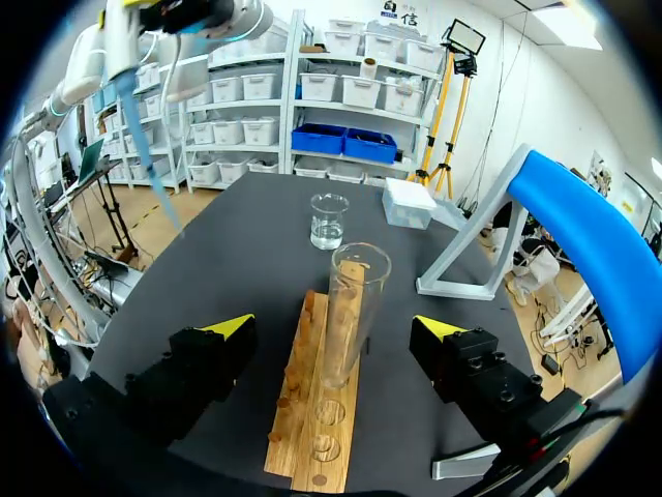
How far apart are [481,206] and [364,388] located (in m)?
0.269

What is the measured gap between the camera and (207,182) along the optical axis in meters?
1.932

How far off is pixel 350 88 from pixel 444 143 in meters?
1.186

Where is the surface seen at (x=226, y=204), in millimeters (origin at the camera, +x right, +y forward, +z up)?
(-268, 486, 92)

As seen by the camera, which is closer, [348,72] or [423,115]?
[348,72]

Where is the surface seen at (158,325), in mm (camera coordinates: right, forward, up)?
(-252, 219, -120)

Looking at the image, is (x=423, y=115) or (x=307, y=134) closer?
(x=307, y=134)

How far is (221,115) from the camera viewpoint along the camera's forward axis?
1945mm

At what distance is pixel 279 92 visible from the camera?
160.2cm

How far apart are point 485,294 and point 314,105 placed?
5.561 ft

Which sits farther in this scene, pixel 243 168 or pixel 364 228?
pixel 243 168

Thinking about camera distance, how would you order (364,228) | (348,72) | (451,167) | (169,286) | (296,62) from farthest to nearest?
1. (451,167)
2. (348,72)
3. (296,62)
4. (364,228)
5. (169,286)

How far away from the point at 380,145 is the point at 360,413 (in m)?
1.681

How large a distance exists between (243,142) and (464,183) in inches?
95.09

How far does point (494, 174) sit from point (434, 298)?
2.595 metres

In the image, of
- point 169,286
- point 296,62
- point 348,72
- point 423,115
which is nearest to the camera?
point 169,286

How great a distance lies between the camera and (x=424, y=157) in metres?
1.531

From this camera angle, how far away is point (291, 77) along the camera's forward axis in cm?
132.4

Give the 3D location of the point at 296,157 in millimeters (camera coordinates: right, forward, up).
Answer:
(-371, 1967, 805)

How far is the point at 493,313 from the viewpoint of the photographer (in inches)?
11.82

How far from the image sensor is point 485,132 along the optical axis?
1735 millimetres

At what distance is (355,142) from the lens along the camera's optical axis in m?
1.549

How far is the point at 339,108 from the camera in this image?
1.459 meters
